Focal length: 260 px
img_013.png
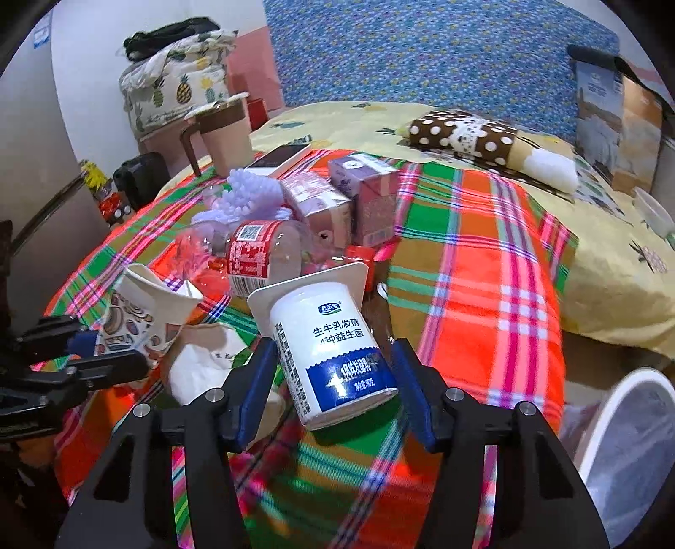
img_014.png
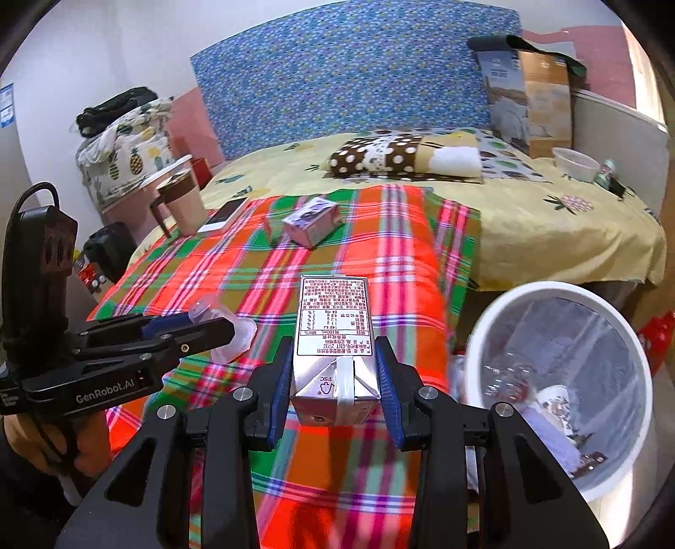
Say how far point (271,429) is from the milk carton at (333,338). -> 5.2 cm
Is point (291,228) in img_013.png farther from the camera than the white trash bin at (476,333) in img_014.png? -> No
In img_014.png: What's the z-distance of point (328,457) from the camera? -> 15.5 cm
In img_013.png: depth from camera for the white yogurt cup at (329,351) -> 10.1 cm
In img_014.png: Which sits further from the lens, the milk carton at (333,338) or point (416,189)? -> Point (416,189)
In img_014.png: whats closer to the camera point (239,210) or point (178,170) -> Point (239,210)
